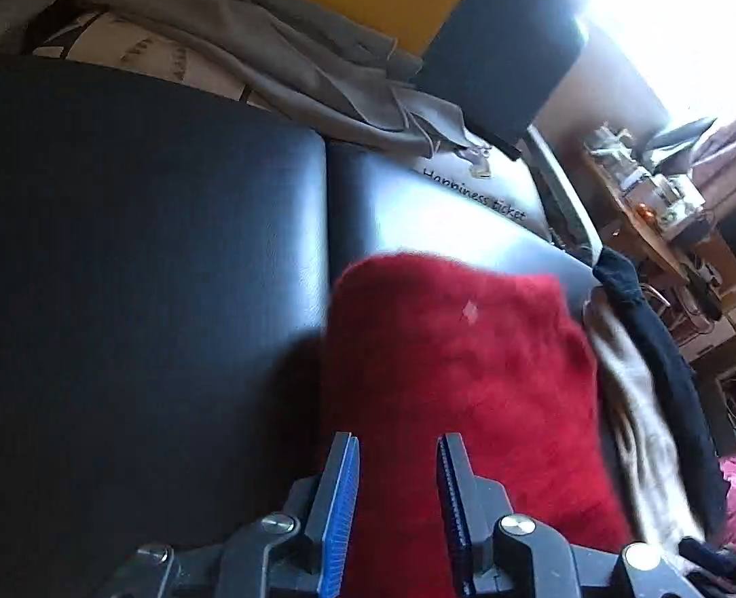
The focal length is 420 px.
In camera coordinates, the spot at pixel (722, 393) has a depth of 191 centimeters.
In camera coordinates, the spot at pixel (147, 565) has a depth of 6 centimeters.
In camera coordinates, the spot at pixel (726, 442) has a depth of 174 centimeters.
